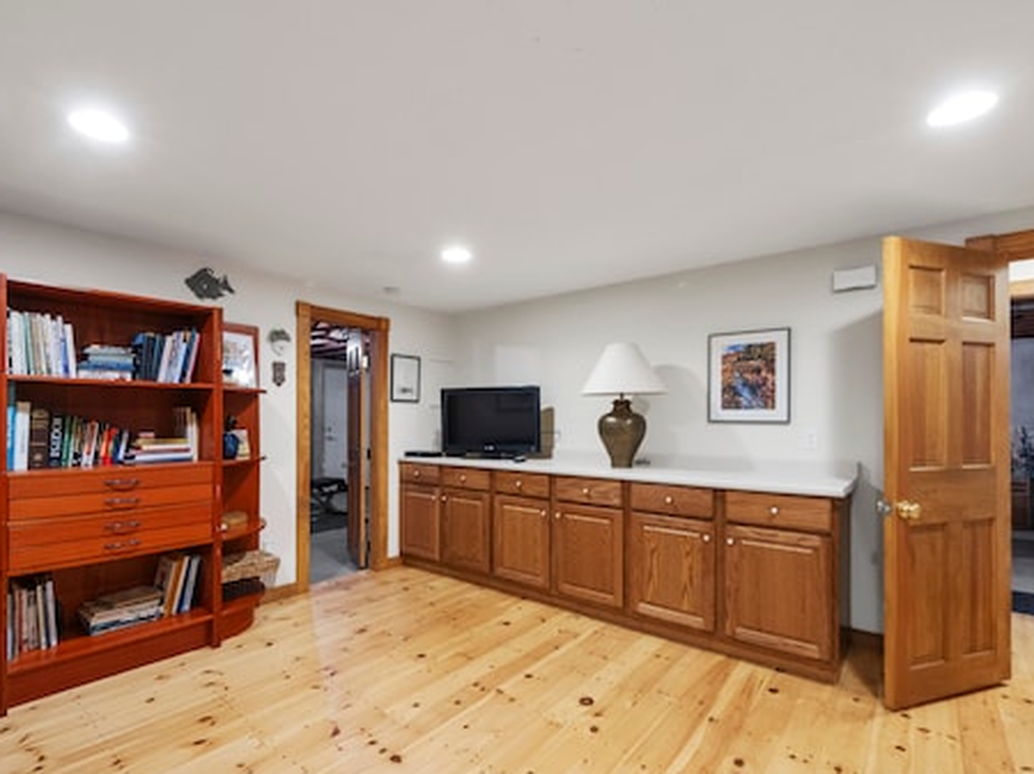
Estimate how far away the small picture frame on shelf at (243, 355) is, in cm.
341.3
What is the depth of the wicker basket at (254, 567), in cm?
311.5
